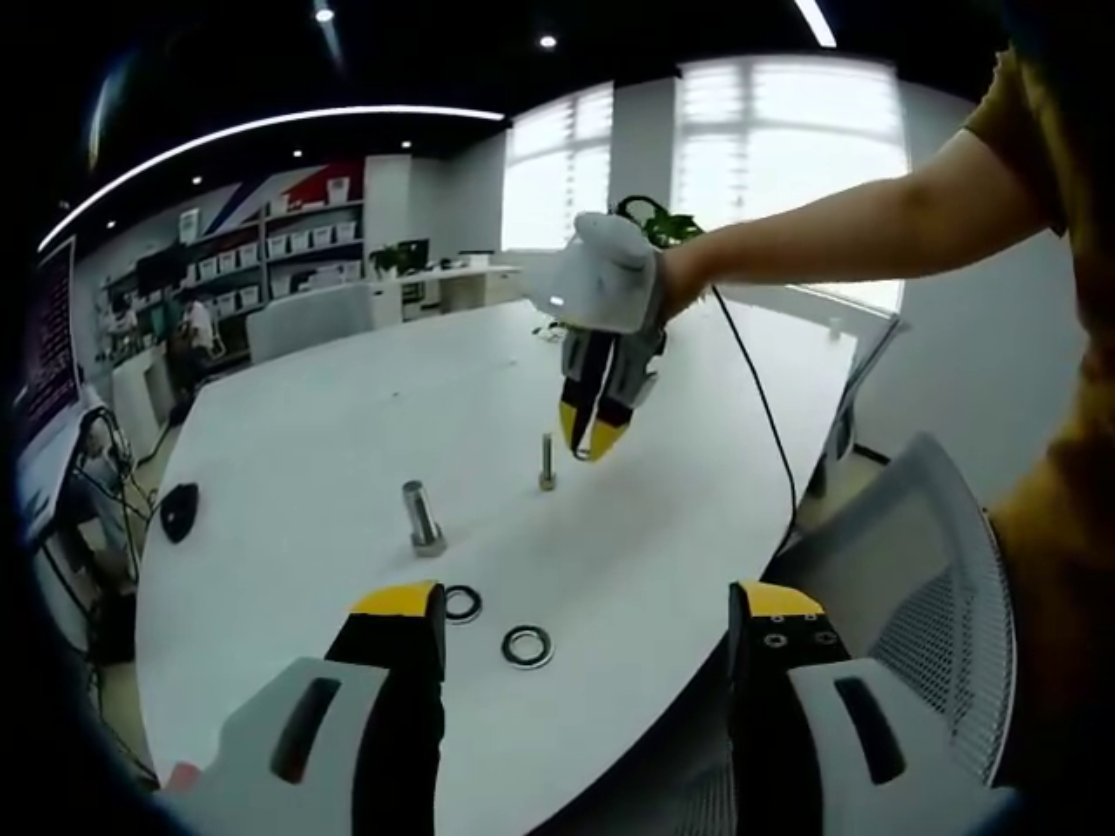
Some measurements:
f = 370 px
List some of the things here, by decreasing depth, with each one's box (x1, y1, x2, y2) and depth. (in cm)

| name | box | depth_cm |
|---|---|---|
| white desk | [383, 265, 519, 314] | 347.8 |
| green potted plant | [369, 246, 402, 280] | 301.1 |
| gray office chair | [246, 282, 375, 364] | 87.6 |
| green potted plant | [612, 195, 704, 249] | 87.4 |
| small metal bolt | [538, 434, 556, 491] | 38.3 |
| white desk | [136, 303, 854, 836] | 37.8 |
| large metal bolt | [402, 481, 446, 557] | 28.7 |
| metal ring washer | [502, 625, 554, 671] | 21.6 |

